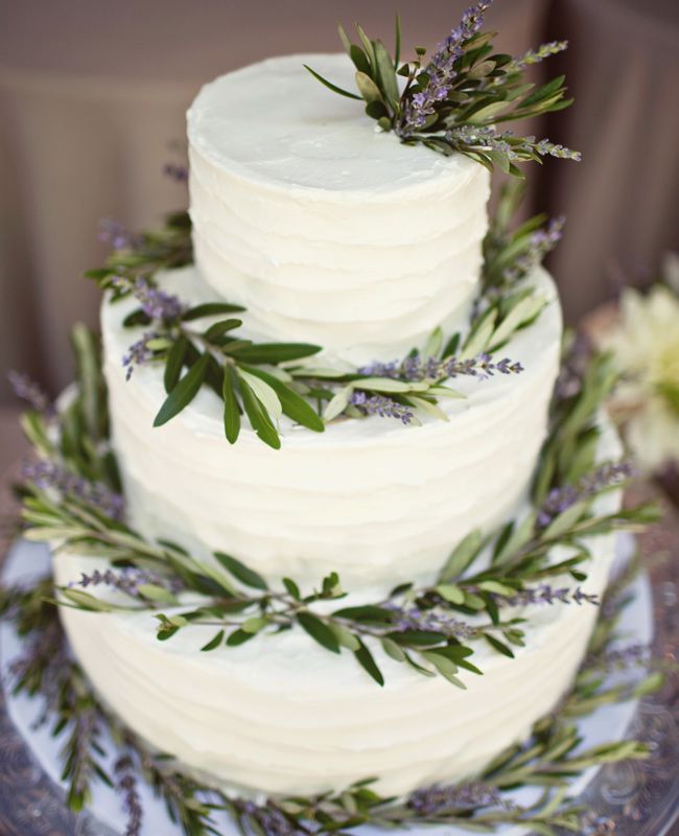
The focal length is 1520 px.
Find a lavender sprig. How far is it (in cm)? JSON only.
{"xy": [127, 580], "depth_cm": 79.8}
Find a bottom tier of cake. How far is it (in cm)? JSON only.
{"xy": [326, 693], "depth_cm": 78.4}
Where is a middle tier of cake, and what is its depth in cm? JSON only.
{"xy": [331, 471], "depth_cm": 76.1}
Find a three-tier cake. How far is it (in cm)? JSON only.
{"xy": [342, 483], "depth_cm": 76.5}
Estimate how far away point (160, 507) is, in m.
0.830
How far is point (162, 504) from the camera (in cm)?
82.6
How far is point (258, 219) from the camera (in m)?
0.740
